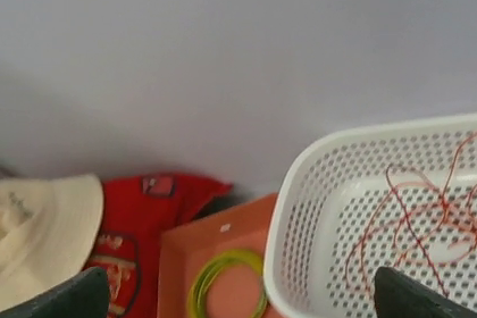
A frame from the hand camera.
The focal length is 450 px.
- Does the TCP fall short of the pink tray at 233,308 after 10 cm along its heading?
= yes
- sideways offset the pink tray at 233,308 vs gripper
(Unit: centimetres) Leave out the unit. Use signs: + is left.
= +2.0
